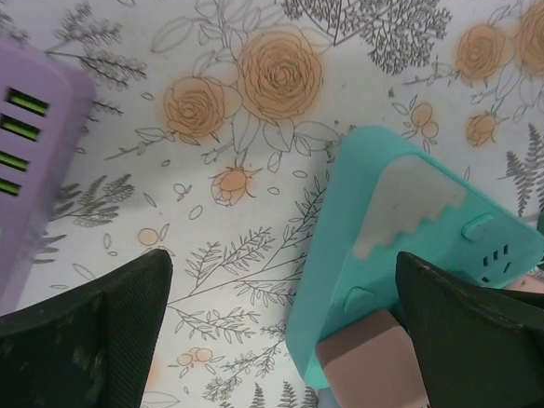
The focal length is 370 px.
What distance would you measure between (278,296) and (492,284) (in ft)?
0.38

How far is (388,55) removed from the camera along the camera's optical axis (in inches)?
6.97

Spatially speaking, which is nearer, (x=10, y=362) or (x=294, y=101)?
(x=10, y=362)

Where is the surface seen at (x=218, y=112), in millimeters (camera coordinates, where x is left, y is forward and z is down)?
(24, 168, -42)

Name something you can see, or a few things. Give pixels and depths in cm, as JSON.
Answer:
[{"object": "purple power strip", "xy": [21, 174], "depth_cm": 13.0}, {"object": "socket", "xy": [403, 202], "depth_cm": 14.8}, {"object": "pink plug", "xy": [375, 370], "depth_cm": 14.8}]

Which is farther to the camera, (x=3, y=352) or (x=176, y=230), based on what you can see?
(x=176, y=230)

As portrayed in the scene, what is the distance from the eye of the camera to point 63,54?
5.84 inches

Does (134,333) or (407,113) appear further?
(407,113)

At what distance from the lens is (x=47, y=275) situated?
0.17m

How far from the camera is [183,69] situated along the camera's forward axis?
0.16 meters

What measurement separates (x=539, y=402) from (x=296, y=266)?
0.14 meters

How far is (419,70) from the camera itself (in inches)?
7.18

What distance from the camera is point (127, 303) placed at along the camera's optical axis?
0.356 ft

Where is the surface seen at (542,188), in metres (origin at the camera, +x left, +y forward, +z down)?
(-0.168, 0.222, -0.010)

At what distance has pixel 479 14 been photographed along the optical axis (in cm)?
18.1

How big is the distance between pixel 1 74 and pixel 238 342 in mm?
165

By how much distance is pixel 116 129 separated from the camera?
0.16 meters
